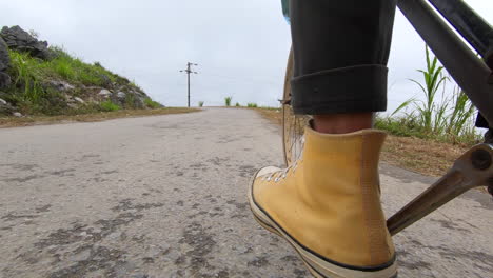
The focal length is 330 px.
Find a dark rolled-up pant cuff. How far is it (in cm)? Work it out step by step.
Position in the image: (340, 91)
Edges: (292, 96), (386, 85)
Span in pixels = sqrt((386 - 292)**2 + (96 - 85)**2) = 95 px
Actual span ~ 16.0 cm
Depth = focal length * actual span / span in pixels = 330 * 16.0 / 95 = 55.6 cm
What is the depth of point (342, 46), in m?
0.551
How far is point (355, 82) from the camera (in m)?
0.550
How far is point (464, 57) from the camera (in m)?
0.529
